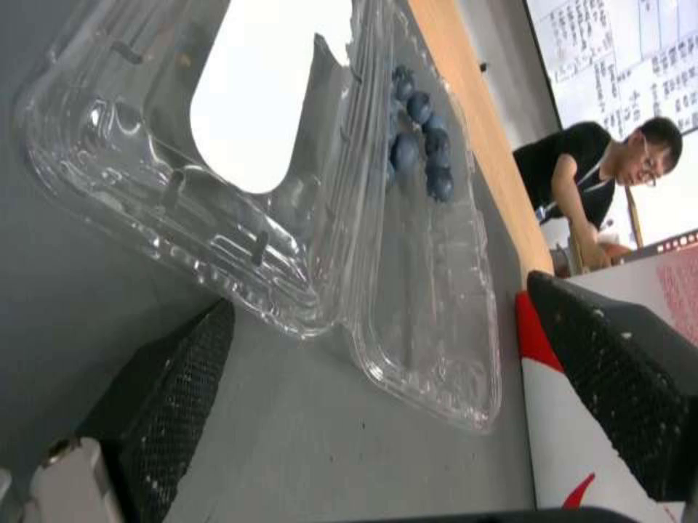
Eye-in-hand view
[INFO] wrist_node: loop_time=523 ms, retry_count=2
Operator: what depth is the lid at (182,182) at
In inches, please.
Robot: Approx. 4.6 inches.
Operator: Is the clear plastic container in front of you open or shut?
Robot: It's open.
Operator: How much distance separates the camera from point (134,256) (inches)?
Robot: Approx. 3.9 inches.
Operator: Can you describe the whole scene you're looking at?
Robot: A clear plastic clamshell with a small cluster of blueberries and a white label lies on a grey surface, with black gripper fingers on either side. A red and white box is nearby. In the background, a person in glasses and a black shirt leans over in front of a whiteboard covered in writing.
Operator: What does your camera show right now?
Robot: An open clear plastic container with a few blueberries sits on a grey surface between two black gripper fingers, with a person in the background.
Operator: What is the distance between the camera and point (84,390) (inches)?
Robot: Approx. 3.3 inches.
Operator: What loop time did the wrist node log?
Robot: The wrist node logged a loop time of 523 ms.
